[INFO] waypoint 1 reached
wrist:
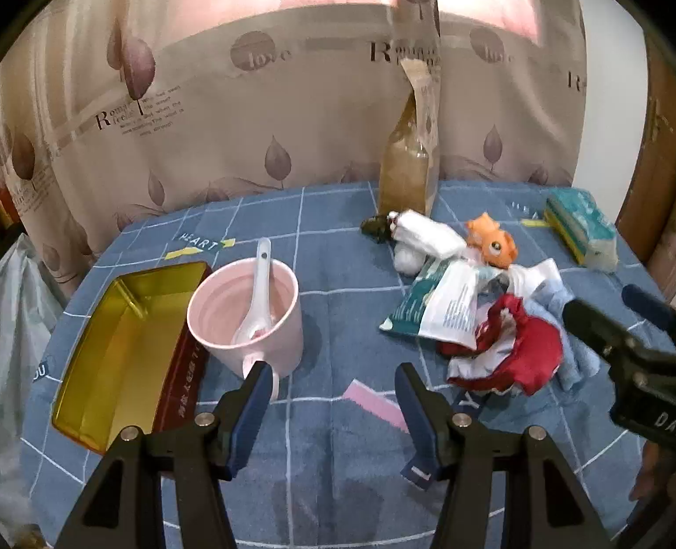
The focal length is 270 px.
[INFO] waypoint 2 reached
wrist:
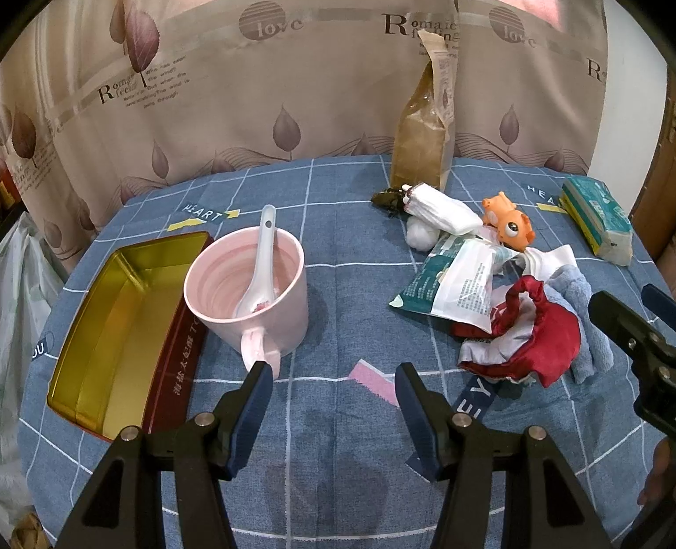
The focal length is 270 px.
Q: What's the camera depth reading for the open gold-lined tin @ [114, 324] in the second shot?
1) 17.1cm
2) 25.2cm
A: 2
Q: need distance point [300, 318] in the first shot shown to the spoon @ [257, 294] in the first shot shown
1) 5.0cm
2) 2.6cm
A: 1
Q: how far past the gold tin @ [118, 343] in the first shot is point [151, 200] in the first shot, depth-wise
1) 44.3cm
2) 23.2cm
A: 2
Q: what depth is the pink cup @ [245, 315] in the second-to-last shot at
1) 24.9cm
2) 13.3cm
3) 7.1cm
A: 1
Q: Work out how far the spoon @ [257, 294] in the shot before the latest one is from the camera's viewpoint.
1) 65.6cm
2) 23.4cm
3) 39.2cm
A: 2
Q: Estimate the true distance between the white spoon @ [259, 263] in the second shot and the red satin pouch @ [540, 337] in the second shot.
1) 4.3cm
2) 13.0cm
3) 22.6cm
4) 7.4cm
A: 3
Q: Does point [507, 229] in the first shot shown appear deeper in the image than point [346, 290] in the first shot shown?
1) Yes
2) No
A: 1
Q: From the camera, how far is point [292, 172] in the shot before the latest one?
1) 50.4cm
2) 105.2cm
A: 1
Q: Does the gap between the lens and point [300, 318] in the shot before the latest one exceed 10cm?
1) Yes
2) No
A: 1
